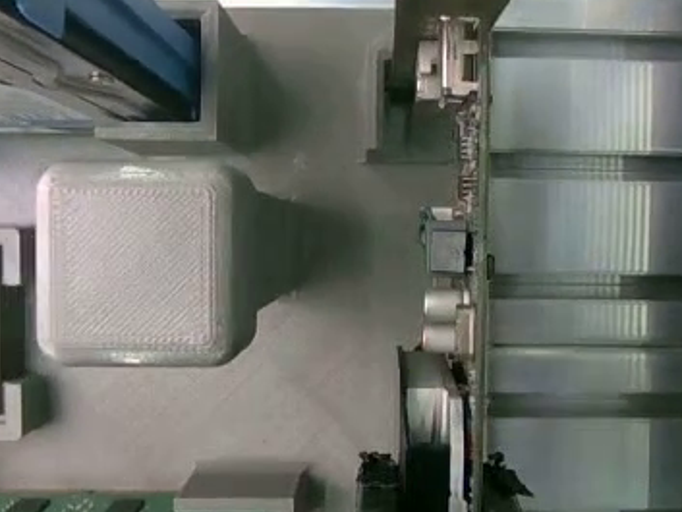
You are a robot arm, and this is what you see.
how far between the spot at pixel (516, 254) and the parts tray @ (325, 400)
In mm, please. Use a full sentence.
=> The straight-line distance between the spot at pixel (516, 254) and the parts tray @ (325, 400) is 79 mm.
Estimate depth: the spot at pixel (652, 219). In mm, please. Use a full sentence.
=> From the viewpoint of this photo, the spot at pixel (652, 219) is 244 mm away.
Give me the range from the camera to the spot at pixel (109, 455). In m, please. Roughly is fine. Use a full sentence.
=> Looking through the camera, the spot at pixel (109, 455) is about 0.25 m away.
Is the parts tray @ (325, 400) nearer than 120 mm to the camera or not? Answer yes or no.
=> no
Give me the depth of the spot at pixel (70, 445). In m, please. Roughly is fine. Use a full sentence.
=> The camera is separated from the spot at pixel (70, 445) by 0.25 m.
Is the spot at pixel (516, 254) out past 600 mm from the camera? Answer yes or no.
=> no
